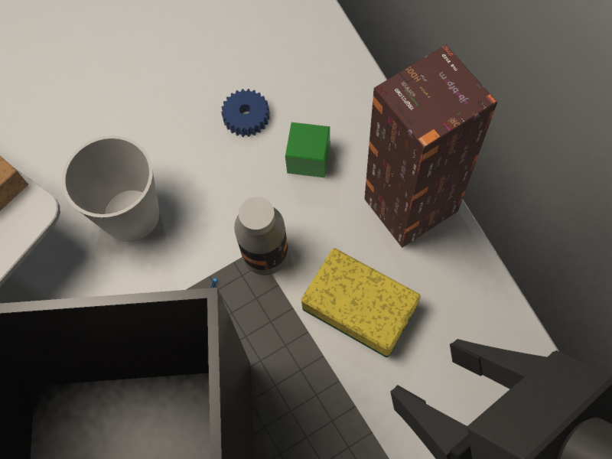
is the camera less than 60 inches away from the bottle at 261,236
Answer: Yes
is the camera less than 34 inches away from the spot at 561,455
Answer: Yes
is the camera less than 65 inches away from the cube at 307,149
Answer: Yes
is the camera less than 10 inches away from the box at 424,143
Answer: No
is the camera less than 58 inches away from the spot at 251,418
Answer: Yes
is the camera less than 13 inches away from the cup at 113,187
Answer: No
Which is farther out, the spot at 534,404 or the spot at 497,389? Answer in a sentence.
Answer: Depth comparison of the spot at 534,404 and the spot at 497,389: the farther is the spot at 497,389.
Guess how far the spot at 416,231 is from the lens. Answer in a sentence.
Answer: In this image, the depth of the spot at 416,231 is roughly 28.9 inches.
